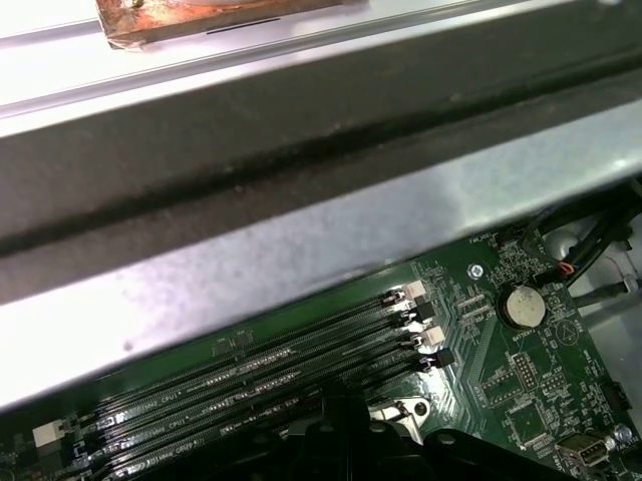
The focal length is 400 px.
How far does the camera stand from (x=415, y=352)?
6.95 inches

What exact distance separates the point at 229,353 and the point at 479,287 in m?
0.121

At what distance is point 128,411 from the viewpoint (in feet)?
0.514

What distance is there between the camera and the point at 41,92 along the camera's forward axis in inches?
8.07

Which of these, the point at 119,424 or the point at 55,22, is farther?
the point at 55,22

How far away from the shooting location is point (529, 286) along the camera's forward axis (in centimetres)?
19.0

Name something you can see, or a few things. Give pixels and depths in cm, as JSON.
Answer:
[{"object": "coin battery", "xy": [520, 306], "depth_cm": 18.7}, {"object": "case wall", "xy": [301, 231], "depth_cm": 3.1}]

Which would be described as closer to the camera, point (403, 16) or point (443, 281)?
point (443, 281)

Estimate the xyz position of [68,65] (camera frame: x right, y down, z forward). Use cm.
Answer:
(-13.4, -9.6, 21.0)

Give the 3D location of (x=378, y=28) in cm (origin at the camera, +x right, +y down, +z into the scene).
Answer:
(3.7, -13.4, 24.5)

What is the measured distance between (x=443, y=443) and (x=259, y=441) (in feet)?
0.141

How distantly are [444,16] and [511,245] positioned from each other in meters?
0.157

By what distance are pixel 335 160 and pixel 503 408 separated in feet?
0.617

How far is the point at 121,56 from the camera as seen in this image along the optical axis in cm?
21.6

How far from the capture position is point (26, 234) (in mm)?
27

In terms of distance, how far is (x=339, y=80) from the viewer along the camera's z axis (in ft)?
0.108

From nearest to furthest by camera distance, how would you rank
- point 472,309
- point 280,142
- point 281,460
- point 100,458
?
point 280,142, point 281,460, point 100,458, point 472,309

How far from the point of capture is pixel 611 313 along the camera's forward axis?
216 mm
